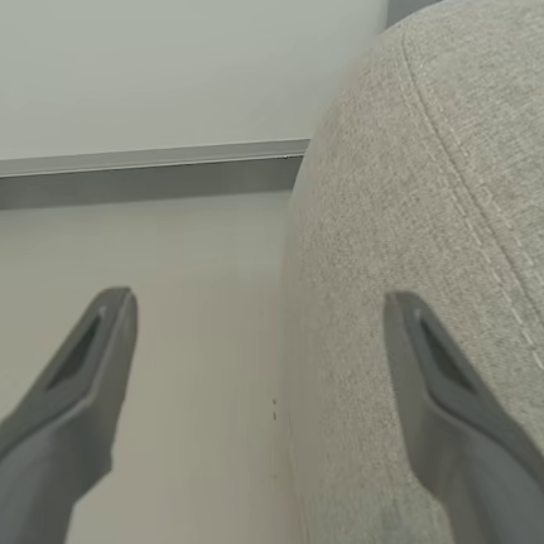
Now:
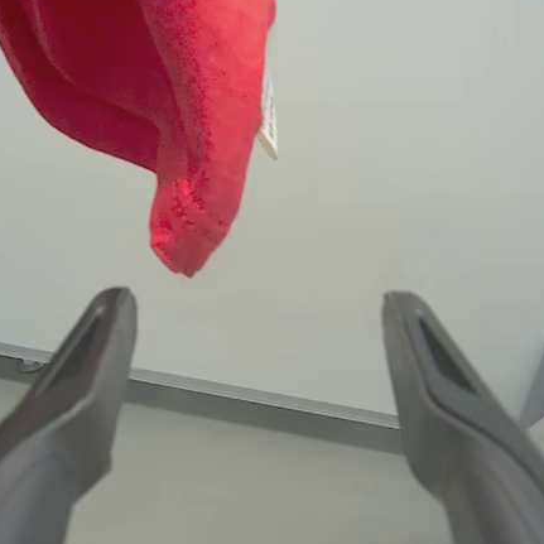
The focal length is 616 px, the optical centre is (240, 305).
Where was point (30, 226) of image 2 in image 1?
out of view
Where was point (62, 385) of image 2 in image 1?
on the gripper
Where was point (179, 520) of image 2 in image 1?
out of view
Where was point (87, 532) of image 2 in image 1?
out of view
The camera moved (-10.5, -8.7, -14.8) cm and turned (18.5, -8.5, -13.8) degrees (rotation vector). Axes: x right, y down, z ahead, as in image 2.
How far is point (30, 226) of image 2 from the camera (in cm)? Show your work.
Match in image 1: out of view, so can't triangulate
Depth by eye ≈ 76.7 cm
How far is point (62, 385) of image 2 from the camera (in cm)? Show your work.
Match in image 1: it moves with the camera, so can't triangulate
Depth by eye ≈ 8.9 cm
